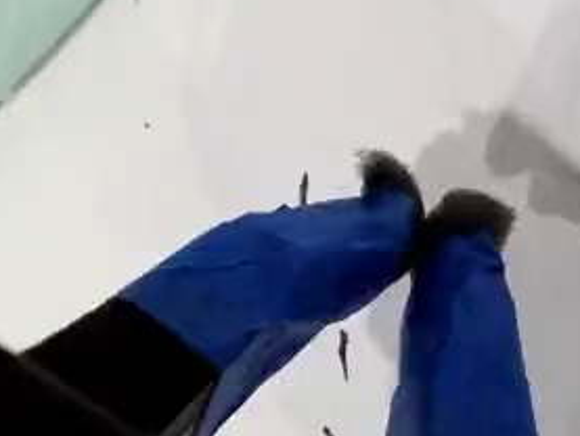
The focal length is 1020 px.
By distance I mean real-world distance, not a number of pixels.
Operator: Calculate the distance from pixel (x=463, y=133) to pixel (x=30, y=187).
Robot: 5.5 inches.
Operator: Which is nearer in depth, pixel (x=534, y=198) or pixel (x=325, y=183)?
Robot: Pixel (x=534, y=198).
Operator: Give me the depth of pixel (x=386, y=93).
Robot: 8.0 inches.
Operator: Tell me the distance from the viewpoint to pixel (x=30, y=187).
Robot: 11.3 inches.
Operator: Camera-to-pixel (x=463, y=133) range?
Robot: 7.5 inches.
Operator: Find the distance between pixel (x=465, y=59) and the camera.
Robot: 7.5 inches.
